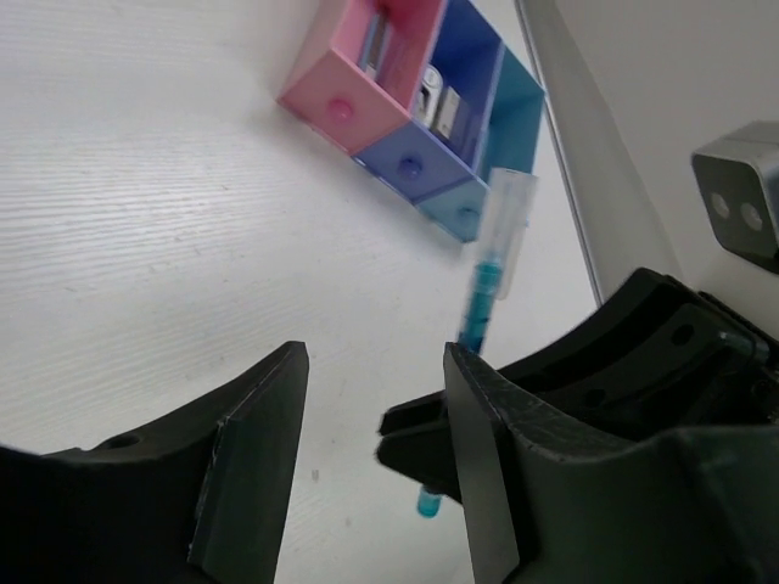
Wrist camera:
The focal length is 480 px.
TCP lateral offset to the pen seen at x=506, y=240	right by 4.5 centimeters
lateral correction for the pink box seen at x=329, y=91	left
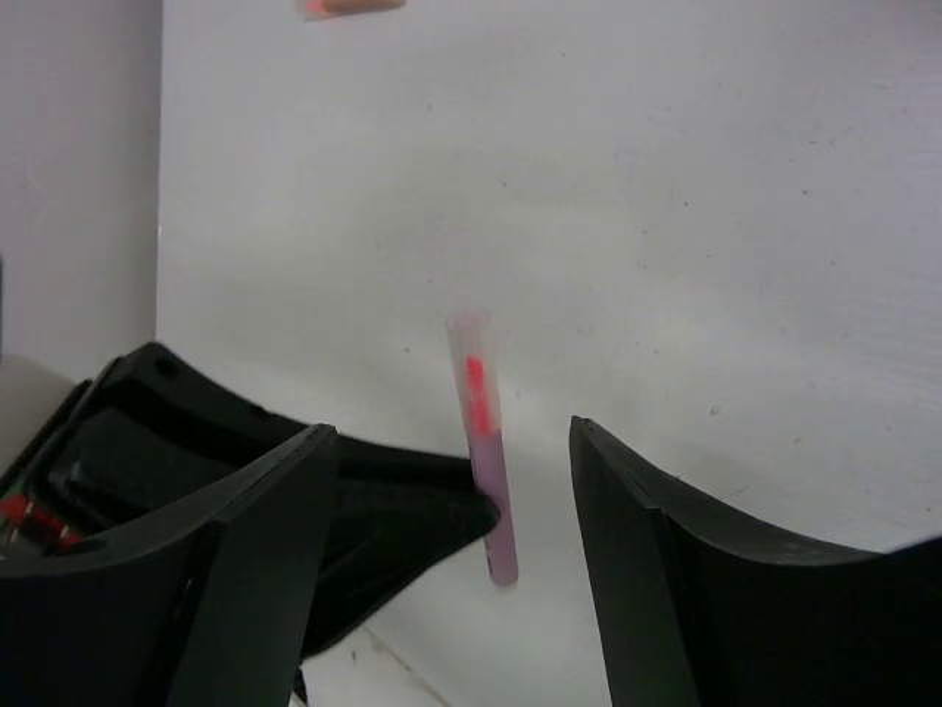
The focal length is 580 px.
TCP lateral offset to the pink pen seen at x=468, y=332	right by 0.3 centimeters
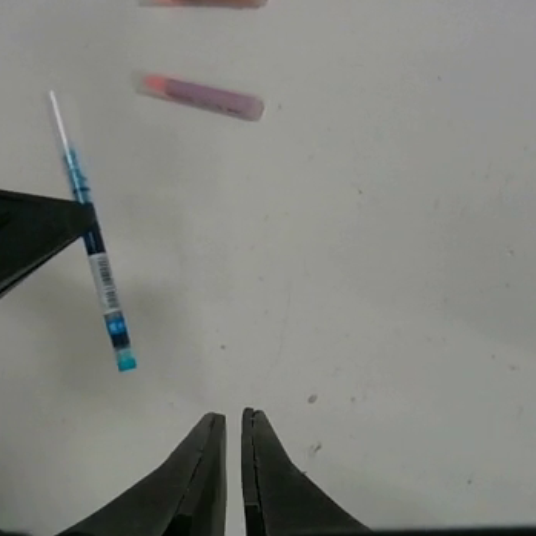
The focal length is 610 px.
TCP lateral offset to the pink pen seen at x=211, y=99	left by 2.3 centimeters
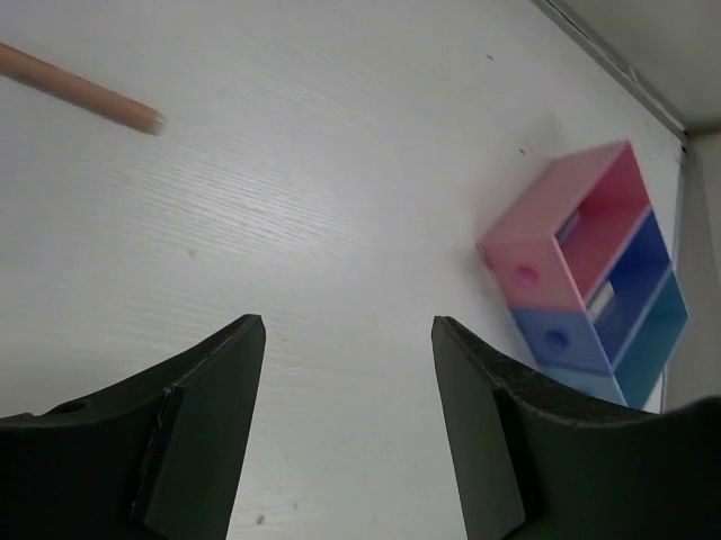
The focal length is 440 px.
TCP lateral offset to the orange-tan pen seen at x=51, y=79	left by 14.7 centimeters
